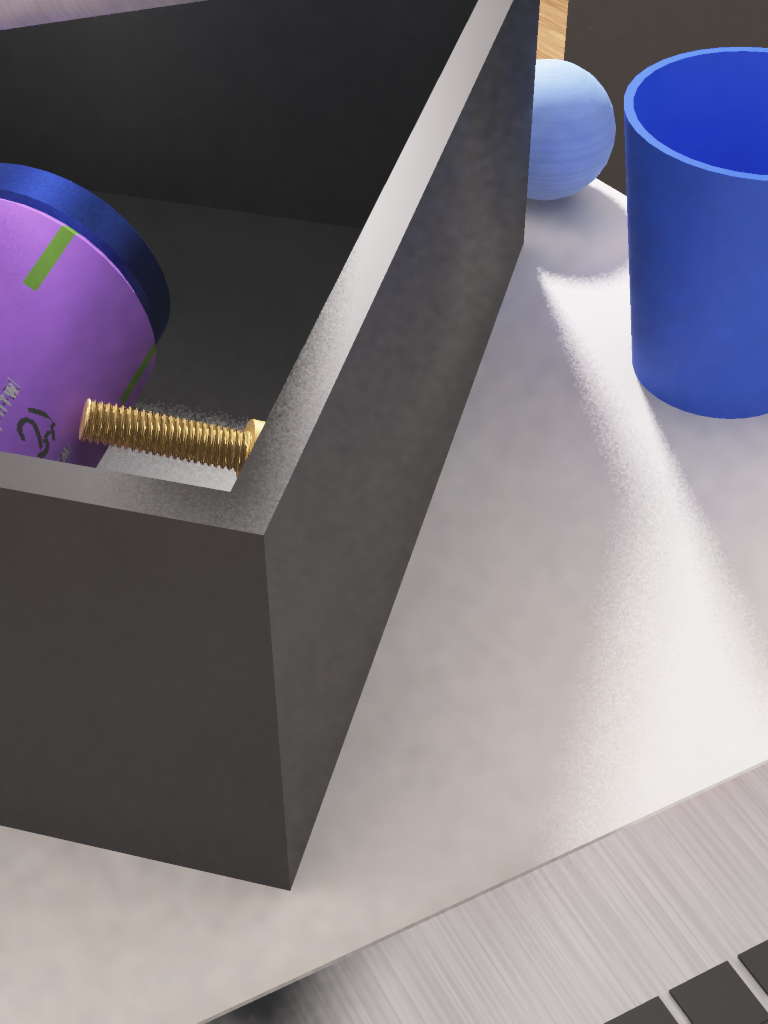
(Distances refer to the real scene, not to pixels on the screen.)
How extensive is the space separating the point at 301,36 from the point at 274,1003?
1.132 ft

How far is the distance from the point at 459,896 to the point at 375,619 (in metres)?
0.084

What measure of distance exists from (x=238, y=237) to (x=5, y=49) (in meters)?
0.111

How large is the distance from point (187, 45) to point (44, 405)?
0.211 meters

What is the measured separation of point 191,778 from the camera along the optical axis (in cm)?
36.3

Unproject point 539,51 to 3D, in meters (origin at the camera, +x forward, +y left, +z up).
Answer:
(2.401, -0.239, 0.707)

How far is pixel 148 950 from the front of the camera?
1.220ft

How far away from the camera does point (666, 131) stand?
0.511m

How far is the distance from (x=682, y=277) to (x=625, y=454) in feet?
0.198

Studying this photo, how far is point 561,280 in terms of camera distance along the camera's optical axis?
57.9 centimetres

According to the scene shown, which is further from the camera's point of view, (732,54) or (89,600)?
(732,54)

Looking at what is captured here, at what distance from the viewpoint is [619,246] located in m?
0.596

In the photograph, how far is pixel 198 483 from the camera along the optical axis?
49.1cm

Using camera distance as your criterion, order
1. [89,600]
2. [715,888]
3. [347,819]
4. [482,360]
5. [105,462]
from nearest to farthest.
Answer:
[89,600]
[715,888]
[347,819]
[105,462]
[482,360]

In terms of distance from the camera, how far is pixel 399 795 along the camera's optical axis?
1.330 feet

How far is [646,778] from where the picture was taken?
0.409 m

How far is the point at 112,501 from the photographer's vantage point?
310 mm

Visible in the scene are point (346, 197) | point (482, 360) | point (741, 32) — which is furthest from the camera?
point (741, 32)

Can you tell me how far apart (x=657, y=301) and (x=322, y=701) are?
191mm

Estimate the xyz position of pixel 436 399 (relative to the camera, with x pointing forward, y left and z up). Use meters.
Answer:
(0.468, -0.016, 0.034)

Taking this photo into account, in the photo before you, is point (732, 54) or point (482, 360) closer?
point (732, 54)

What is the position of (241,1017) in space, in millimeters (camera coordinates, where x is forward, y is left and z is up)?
(346, 32, -112)
